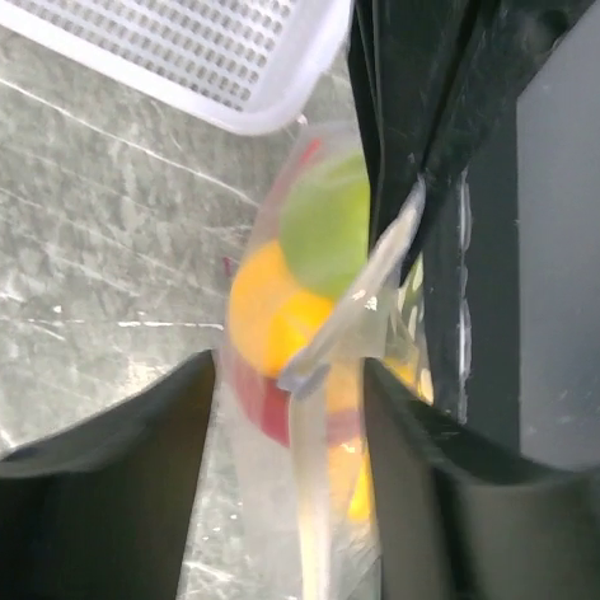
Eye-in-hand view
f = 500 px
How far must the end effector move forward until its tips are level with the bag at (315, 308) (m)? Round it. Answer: Close to 0.06 m.
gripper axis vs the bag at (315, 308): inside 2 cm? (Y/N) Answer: N
